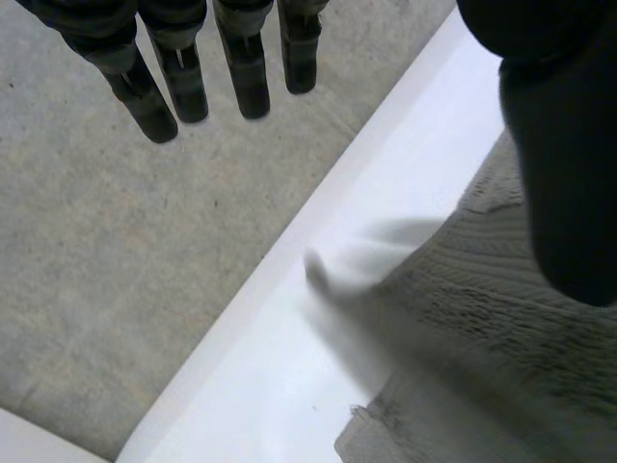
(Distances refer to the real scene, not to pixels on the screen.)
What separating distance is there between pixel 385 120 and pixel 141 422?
52.2cm

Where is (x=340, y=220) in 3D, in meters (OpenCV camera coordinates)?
(0.033, -0.015, 0.396)

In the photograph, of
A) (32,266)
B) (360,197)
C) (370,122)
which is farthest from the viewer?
(370,122)

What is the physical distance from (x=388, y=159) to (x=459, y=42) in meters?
0.20

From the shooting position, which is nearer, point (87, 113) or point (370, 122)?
point (87, 113)

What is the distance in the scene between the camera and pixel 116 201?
48.8 centimetres

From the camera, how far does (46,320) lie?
475 mm

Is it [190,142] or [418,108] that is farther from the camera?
[190,142]

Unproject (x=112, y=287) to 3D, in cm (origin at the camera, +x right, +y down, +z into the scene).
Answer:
(-25.8, 7.0, 49.3)

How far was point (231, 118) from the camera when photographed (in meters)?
0.52

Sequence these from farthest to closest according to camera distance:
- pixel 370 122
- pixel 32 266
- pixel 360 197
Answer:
pixel 370 122
pixel 32 266
pixel 360 197

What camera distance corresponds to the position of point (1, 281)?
1.504ft

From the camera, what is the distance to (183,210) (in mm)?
512

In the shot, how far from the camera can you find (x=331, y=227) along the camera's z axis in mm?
407

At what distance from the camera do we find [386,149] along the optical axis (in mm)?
427

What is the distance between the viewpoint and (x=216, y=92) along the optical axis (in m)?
0.52

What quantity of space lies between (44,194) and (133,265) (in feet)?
0.45

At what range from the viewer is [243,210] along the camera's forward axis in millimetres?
534

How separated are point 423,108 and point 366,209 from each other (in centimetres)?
14.6

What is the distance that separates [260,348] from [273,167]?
28.1 cm

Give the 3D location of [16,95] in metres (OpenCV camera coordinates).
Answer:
(-0.351, -0.168, 0.451)

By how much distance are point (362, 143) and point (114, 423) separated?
0.51 m
